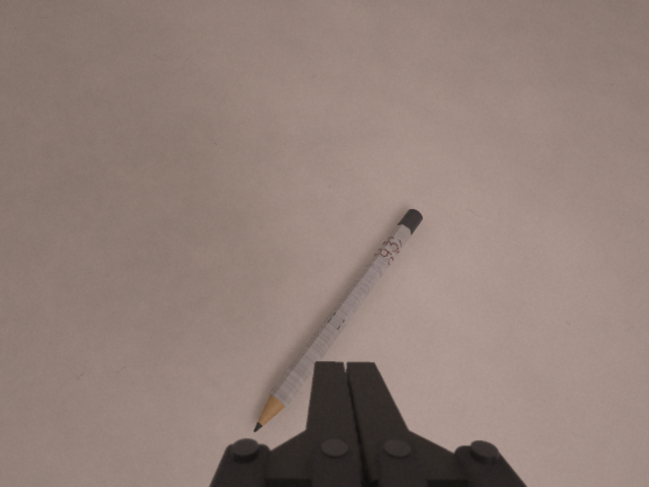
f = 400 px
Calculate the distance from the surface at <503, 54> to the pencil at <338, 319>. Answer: Best guess: 25.5 centimetres.
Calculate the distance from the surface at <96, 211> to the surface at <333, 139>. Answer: Best guess: 13.5 centimetres.
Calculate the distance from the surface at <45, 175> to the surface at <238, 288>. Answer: Best guess: 11.6 centimetres.
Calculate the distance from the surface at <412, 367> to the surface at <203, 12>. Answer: Best guess: 26.5 centimetres.
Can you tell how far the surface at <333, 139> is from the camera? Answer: Its depth is about 24.4 centimetres.
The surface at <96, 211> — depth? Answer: It's 20.0 centimetres away.
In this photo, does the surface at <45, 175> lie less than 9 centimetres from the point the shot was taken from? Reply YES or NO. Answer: NO
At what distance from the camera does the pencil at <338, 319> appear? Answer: It's about 18.5 centimetres away.
